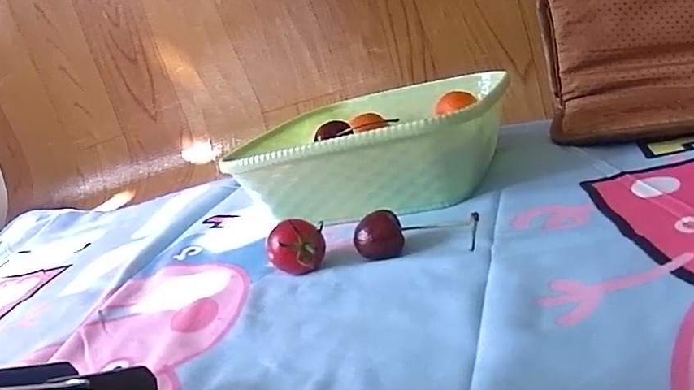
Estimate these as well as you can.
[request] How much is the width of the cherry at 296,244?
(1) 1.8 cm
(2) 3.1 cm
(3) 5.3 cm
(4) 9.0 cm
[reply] (2)
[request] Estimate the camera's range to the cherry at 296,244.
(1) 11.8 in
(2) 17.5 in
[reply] (1)
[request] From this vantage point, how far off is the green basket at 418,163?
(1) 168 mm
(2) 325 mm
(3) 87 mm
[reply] (2)
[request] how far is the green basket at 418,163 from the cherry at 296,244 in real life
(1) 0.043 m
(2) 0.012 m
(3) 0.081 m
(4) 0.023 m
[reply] (3)
